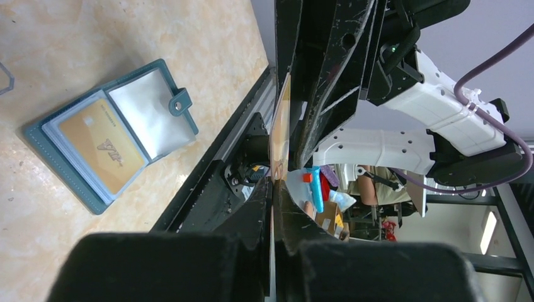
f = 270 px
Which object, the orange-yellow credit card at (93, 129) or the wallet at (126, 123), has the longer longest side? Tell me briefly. the wallet
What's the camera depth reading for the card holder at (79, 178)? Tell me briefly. Close to 0.253 meters.
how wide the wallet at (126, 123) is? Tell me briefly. About 0.098 meters across.
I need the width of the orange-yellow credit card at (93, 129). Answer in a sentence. I'd estimate 0.052 meters.
